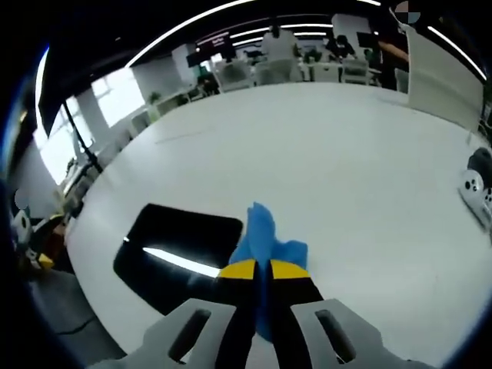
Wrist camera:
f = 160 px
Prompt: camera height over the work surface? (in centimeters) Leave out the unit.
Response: 17.7

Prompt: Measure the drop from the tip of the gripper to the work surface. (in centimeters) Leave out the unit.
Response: 4.8

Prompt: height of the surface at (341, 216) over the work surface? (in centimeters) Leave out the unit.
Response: 0.0

